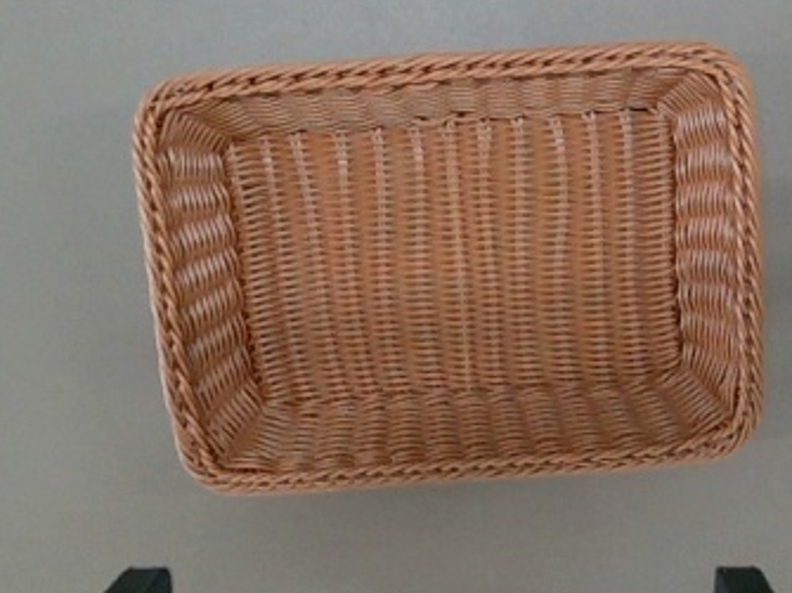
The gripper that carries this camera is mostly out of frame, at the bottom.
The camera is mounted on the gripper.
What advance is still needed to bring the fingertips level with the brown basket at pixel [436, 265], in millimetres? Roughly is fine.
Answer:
412 mm
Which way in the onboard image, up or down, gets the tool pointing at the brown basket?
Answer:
up
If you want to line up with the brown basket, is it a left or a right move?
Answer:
left
